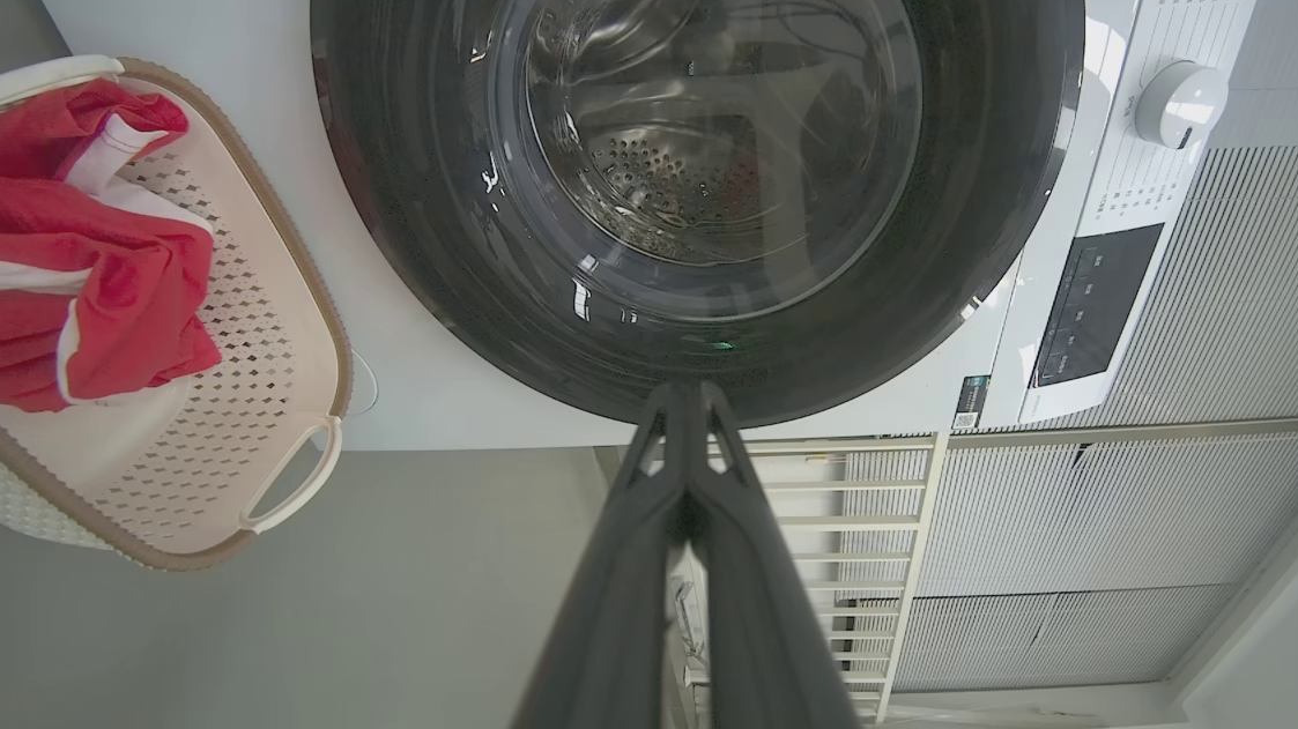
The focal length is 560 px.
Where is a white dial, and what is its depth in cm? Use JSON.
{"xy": [1182, 103], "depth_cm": 35.4}
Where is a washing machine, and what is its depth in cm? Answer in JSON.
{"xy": [762, 143], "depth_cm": 43.9}
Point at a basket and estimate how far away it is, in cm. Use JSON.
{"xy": [140, 476], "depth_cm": 40.5}
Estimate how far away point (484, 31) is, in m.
0.371
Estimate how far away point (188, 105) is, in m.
0.357
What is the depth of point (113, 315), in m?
0.269
